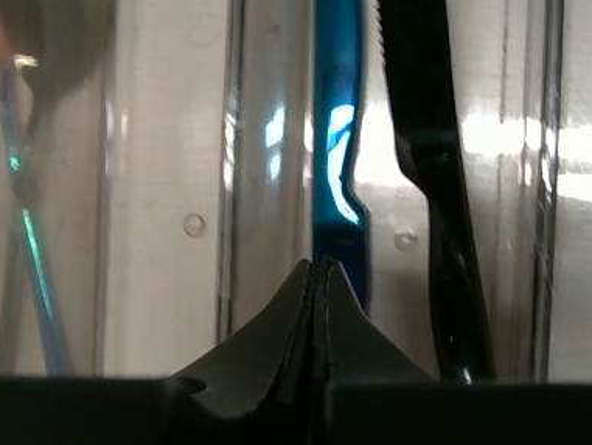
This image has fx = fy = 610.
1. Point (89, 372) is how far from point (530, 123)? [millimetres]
187 mm
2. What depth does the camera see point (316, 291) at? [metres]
0.120 m
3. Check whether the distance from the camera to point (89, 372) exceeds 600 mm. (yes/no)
no
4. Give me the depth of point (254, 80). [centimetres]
17.1 cm
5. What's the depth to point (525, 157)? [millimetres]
192 mm
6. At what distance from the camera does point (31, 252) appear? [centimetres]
24.9 cm
